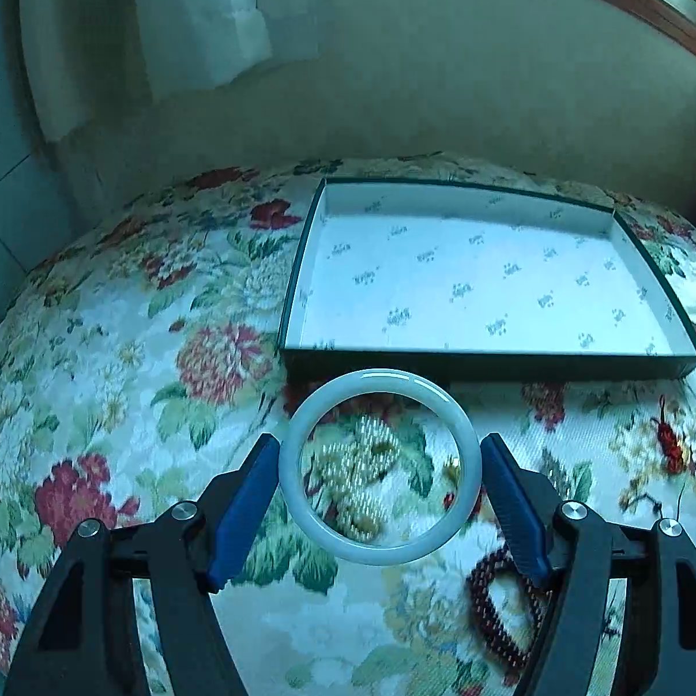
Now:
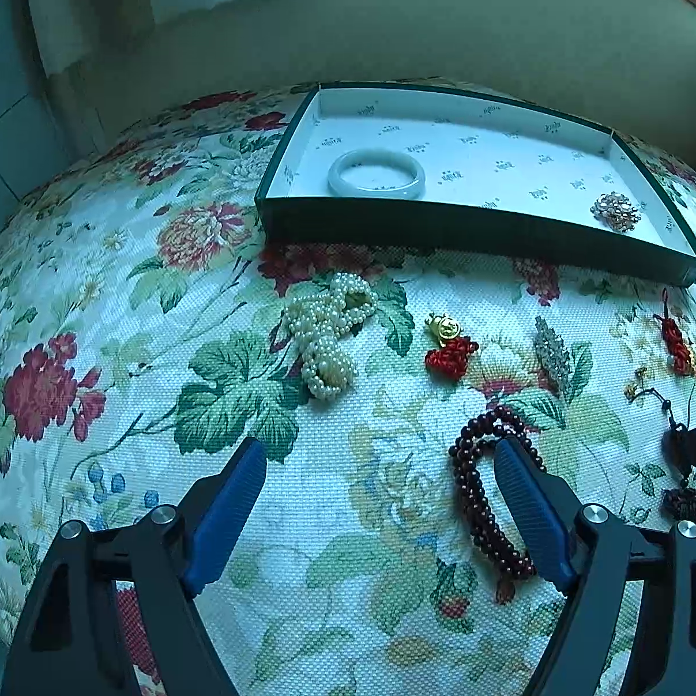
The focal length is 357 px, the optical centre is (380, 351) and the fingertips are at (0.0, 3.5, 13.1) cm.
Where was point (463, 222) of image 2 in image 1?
[476, 363]
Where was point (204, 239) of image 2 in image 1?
[225, 368]
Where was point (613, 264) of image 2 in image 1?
[614, 375]
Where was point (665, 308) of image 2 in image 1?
[662, 412]
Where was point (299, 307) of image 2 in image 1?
[329, 457]
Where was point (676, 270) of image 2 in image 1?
[675, 367]
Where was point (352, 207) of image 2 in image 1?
[370, 355]
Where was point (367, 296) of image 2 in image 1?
[391, 444]
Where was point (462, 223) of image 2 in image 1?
[475, 364]
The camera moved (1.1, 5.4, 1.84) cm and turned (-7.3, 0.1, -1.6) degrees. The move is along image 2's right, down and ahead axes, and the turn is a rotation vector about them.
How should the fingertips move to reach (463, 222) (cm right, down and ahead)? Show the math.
Match in image 1: (476, 363)
Lens distortion: too large to triangulate
Estimated depth: about 18.5 cm
Right of the camera: about 4.6 cm
Down from the camera: about -7.2 cm
Offset = (right, down, depth) - fingertips = (4.6, -7.2, 18.5) - (0.0, 3.5, 13.1) = (4.6, -10.7, 5.4) cm
Between the fingers? no
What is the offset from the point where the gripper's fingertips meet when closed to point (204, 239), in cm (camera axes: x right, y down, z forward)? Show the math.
Match in image 1: (225, 368)
Lens distortion: too large to triangulate
Estimated depth: about 20.7 cm
Right of the camera: about -11.7 cm
Down from the camera: about -7.4 cm
Offset = (right, down, depth) - fingertips = (-11.7, -7.4, 20.7) - (0.0, 3.5, 13.1) = (-11.7, -10.9, 7.6) cm
Between the fingers? no
